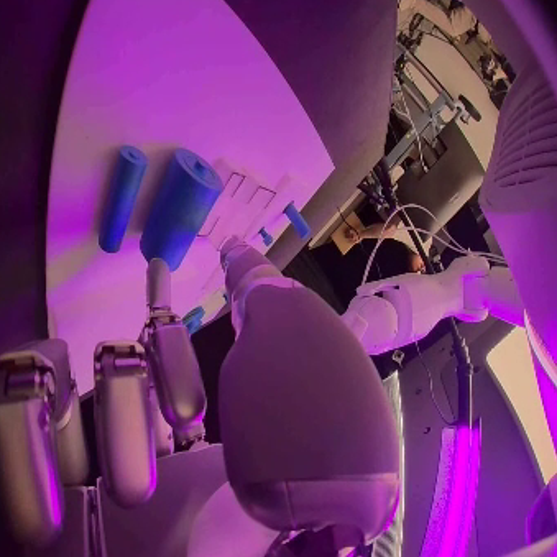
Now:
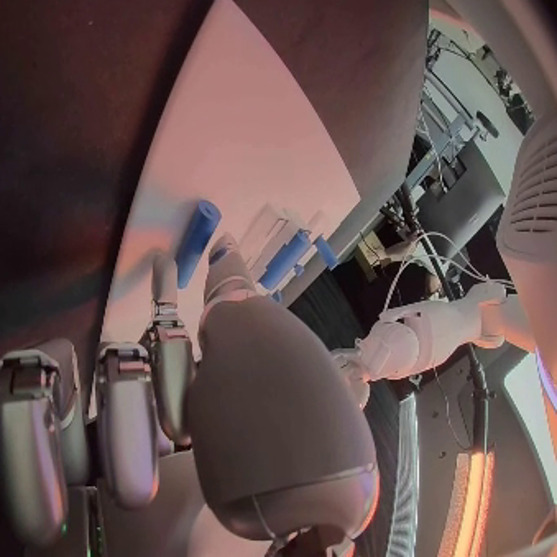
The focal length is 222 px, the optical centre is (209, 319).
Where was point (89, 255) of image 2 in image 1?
[16, 219]
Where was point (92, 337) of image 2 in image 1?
[38, 316]
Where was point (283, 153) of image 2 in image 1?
[232, 97]
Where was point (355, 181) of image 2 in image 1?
[327, 146]
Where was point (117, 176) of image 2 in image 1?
[34, 126]
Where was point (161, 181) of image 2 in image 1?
[82, 126]
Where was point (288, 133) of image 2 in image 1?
[236, 73]
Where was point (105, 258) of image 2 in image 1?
[35, 222]
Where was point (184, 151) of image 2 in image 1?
[105, 90]
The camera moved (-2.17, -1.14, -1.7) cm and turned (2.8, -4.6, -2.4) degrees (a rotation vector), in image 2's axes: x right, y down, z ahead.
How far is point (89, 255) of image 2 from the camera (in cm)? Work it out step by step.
Same point in image 1: (16, 219)
Lens distortion: too large to triangulate
Estimated depth ~ 10.4 cm
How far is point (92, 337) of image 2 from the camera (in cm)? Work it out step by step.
Same point in image 1: (38, 316)
Lens distortion: too large to triangulate
Estimated depth ~ 15.8 cm
